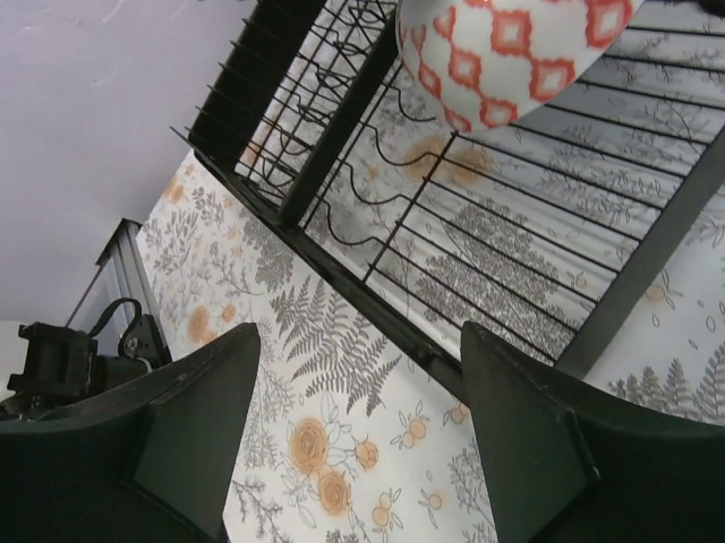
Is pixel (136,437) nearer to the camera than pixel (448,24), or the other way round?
pixel (136,437)
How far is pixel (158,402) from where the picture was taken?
3.2 inches
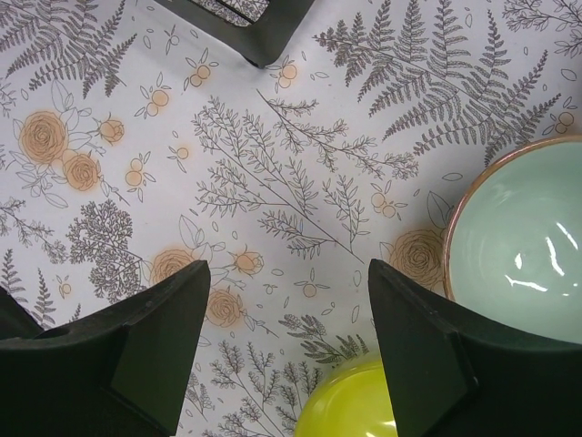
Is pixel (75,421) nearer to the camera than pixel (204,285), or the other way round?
pixel (75,421)
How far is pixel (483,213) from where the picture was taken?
7.7 inches
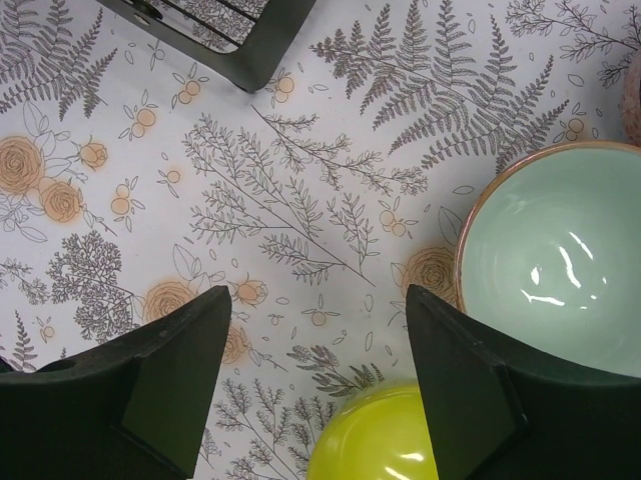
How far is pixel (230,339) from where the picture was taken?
10.1 inches
